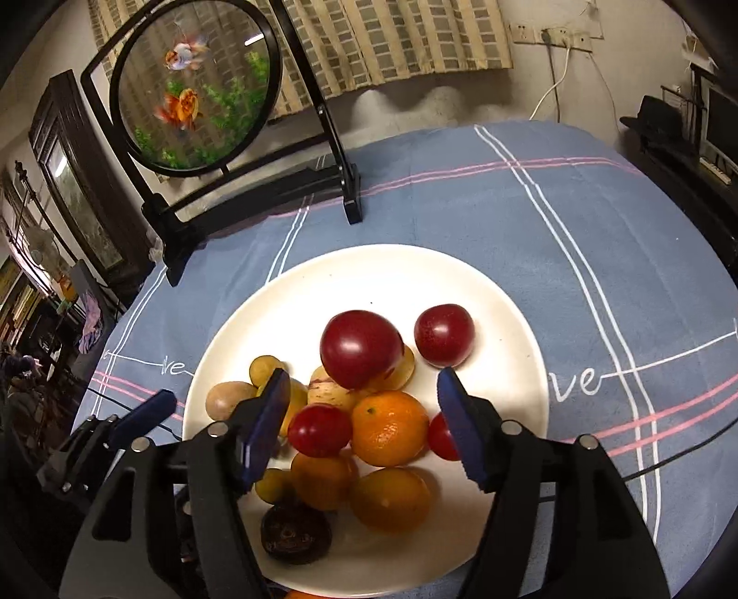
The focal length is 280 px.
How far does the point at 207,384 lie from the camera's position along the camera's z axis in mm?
206

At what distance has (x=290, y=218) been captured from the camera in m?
0.405

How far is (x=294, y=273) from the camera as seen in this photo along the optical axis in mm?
251

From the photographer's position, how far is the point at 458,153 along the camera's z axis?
1.183 feet

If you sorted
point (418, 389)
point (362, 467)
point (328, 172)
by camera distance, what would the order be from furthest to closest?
point (328, 172) > point (418, 389) > point (362, 467)

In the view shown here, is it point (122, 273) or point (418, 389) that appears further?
point (122, 273)

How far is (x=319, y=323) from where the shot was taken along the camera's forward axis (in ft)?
0.783

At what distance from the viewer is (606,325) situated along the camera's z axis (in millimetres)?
149

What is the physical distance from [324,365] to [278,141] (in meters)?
1.048

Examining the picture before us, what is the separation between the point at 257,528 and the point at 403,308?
0.196 meters

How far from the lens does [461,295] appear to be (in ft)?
0.633

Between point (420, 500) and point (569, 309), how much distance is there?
0.164 m

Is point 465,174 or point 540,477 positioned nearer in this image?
point 540,477

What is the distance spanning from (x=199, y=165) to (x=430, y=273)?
1.244 ft

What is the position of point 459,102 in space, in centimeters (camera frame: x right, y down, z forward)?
(31.9, -67.1, 74.9)

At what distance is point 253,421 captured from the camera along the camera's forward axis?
79 millimetres

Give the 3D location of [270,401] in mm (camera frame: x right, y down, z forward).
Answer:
(-34, 35, 92)

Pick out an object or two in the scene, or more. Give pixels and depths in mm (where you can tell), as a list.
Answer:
- black cable [669, 456]
- white plate [392, 277]: 231 mm
- large red plum [360, 348]: 128 mm
- round goldfish panel [194, 88]: 252 mm
